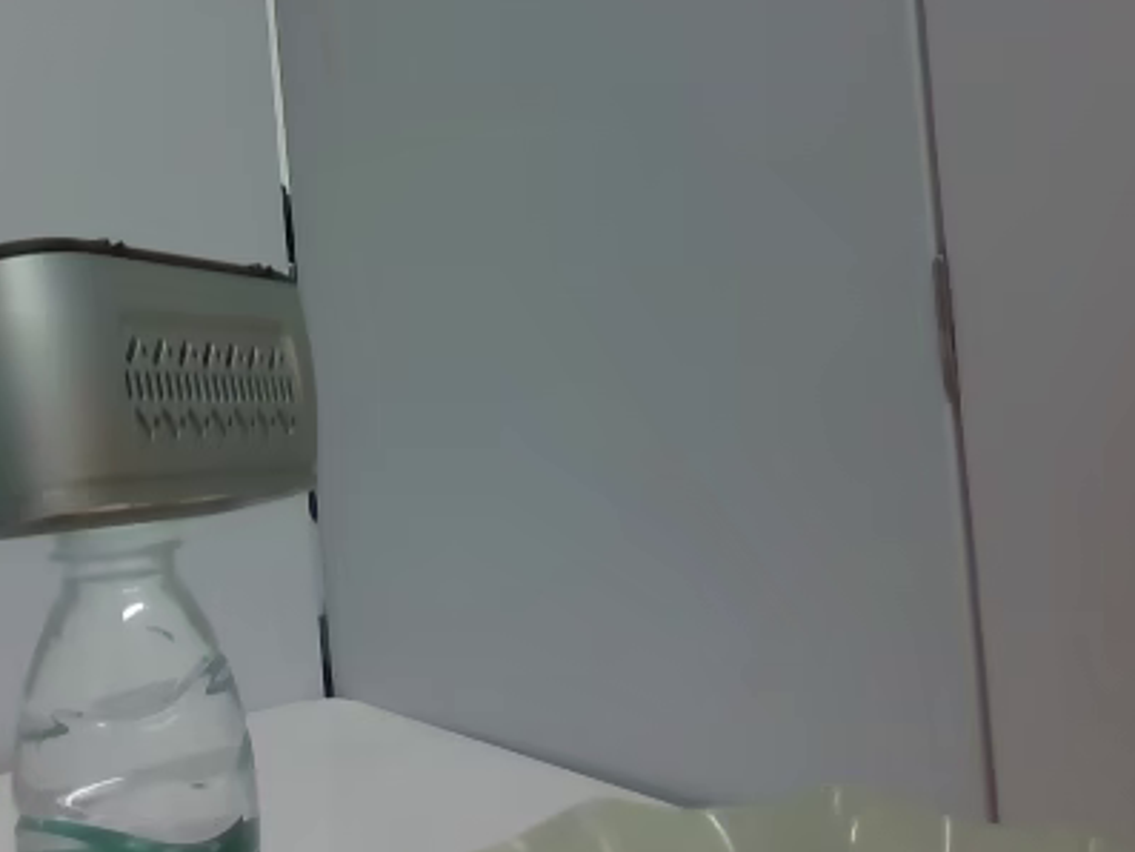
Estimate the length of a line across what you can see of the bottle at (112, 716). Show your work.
Physical span: about 5.5 cm
Endpoints: (21, 716), (244, 716)
Span in pixels = 244 - 21 = 223 px
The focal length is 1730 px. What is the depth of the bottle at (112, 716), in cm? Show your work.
Depth = focal length * physical span / span in pixels = 1730 * 5.5 / 223 = 42.7 cm
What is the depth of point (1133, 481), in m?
0.529
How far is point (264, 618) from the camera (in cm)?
89.7
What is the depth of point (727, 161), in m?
0.655
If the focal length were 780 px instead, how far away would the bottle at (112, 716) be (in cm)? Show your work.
Depth = focal length * physical span / span in pixels = 780 * 5.5 / 223 = 19.2 cm
